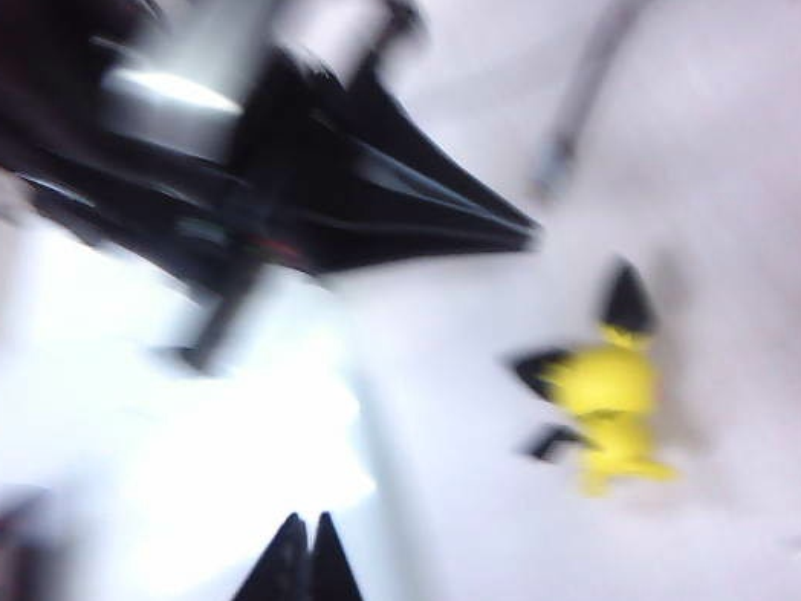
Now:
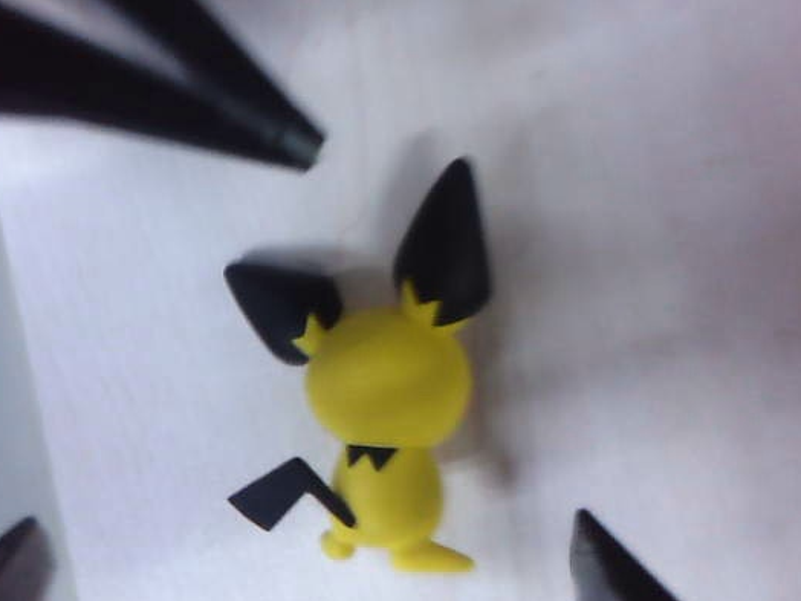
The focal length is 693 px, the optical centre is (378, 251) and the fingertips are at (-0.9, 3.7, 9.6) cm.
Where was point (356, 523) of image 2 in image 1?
[603, 449]
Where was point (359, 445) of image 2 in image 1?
[596, 412]
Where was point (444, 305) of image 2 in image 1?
[633, 333]
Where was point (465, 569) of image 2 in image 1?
[674, 479]
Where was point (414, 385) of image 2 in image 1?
[624, 376]
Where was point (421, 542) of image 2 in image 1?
[644, 457]
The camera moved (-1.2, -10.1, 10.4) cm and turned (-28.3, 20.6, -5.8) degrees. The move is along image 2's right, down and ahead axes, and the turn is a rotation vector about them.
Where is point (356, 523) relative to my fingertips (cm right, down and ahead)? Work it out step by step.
In image 1: (603, 449)
Lens distortion: small
Corrected for the turn = (603, 449) rotated by (28.3, -20.6, 5.8) degrees = (338, 103)
Disparity in y = 103 - 523 = -420 px
Pixels from centre = 103 - 251 = -148 px
Depth = (focal length × move down - pixels from centre × move ahead) / disparity = (693 × (-10.1) - (-148) × 10.4) / (-420) = (-6999.3 - (-1539.2)) / (-420) = -5460.1 / (-420) = 13.0 cm
Right of the camera = (x - centre x) × depth / focal length = (356 - 378) × 13.0 / 693 = -0.4 cm
Down from the camera = (y - centre y) × depth / focal length = (523 - 251) × 13.0 / 693 = 5.1 cm
Offset = (right, down, depth) - fingertips = (-0.4, 5.1, 13.0) - (-0.9, 3.7, 9.6) = (0.5, 1.4, 3.4) cm
Between the fingers? no
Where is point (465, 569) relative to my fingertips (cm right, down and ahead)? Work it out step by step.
In image 1: (674, 479)
Lens distortion: small
Corrected for the turn = (674, 479) rotated by (28.3, -20.6, 5.8) degrees = (394, 135)
Disparity in y = 135 - 569 = -434 px
Pixels from centre = 135 - 251 = -116 px
Depth = (focal length × move down - pixels from centre × move ahead) / disparity = (693 × (-10.1) - (-116) × 10.4) / (-434) = (-6999.3 - (-1206.4)) / (-434) = -5792.9 / (-434) = 13.3 cm
Right of the camera = (x - centre x) × depth / focal length = (465 - 378) × 13.3 / 693 = 1.7 cm
Down from the camera = (y - centre y) × depth / focal length = (569 - 251) × 13.3 / 693 = 6.1 cm
Offset = (right, down, depth) - fingertips = (1.7, 6.1, 13.3) - (-0.9, 3.7, 9.6) = (2.6, 2.4, 3.7) cm
Between the fingers? no
